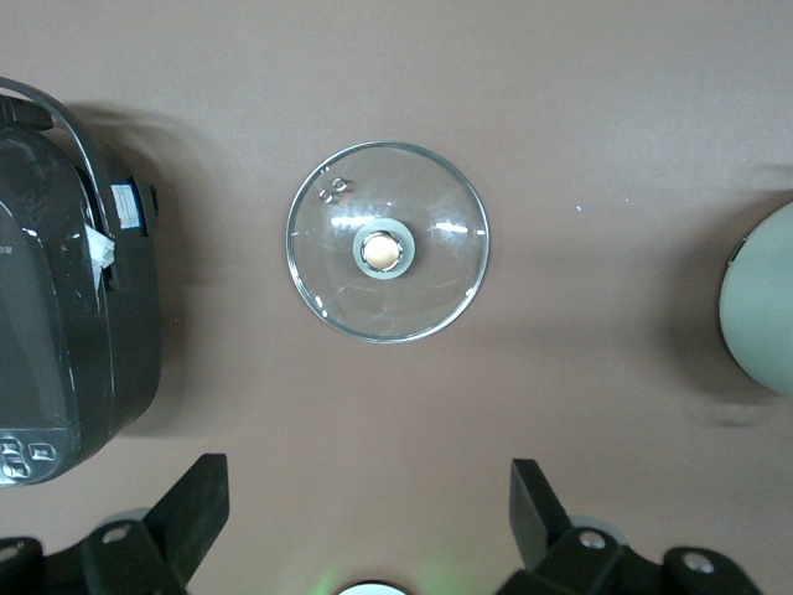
<question>I'm wondering whether the lid near (389, 236) is less wide than 100 mm.</question>
<answer>no</answer>
<question>How far is the lid near (389, 236) from me, looking through this camera? Measure in mm. Leave out the unit.</question>
<answer>523</answer>
